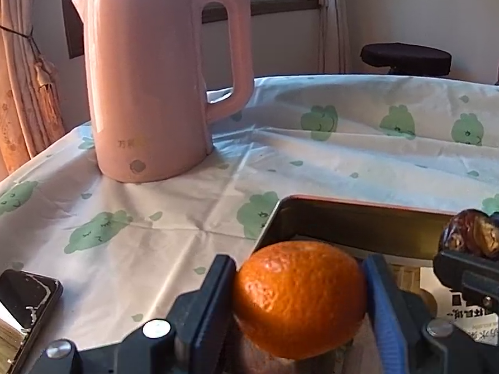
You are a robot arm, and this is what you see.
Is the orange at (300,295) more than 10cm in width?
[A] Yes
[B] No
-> B
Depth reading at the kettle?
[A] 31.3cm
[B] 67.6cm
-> A
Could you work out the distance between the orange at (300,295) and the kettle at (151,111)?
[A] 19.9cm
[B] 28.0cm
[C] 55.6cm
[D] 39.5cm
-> B
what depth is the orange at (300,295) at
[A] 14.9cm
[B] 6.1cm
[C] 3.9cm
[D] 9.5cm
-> D
